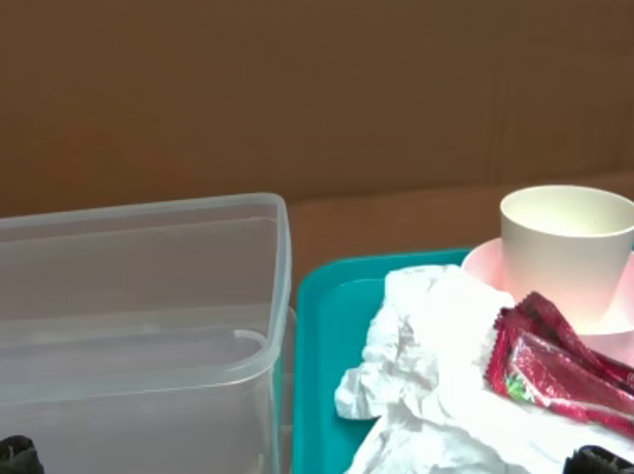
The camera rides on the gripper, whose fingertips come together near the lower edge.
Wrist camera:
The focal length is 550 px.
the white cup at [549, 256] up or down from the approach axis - Down
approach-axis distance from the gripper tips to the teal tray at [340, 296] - 30.8 cm
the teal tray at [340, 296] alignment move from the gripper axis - Right: 2.7 cm, then down: 13.3 cm
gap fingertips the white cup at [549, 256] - 25.6 cm
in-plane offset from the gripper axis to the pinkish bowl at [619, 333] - Right: 16.5 cm, then down: 8.2 cm
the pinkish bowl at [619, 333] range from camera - 28.6 cm
